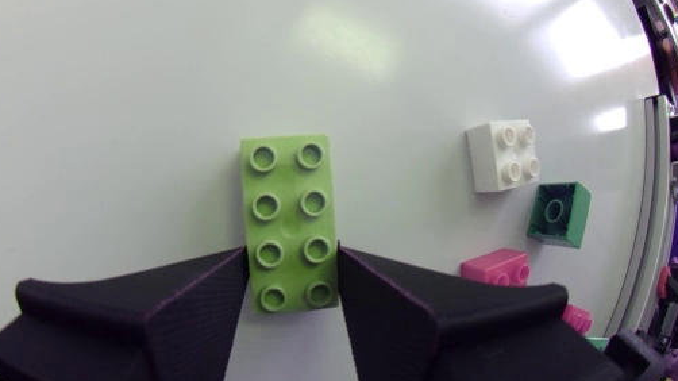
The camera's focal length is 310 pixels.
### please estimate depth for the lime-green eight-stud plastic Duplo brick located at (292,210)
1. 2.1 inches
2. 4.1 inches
2

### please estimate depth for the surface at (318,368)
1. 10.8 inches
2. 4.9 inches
2

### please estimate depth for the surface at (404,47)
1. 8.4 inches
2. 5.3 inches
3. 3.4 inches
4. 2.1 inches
2

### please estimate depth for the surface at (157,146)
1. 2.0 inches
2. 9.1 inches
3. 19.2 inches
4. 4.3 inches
4

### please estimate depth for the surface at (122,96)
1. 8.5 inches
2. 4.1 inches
2

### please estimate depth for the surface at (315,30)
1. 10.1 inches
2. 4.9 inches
2

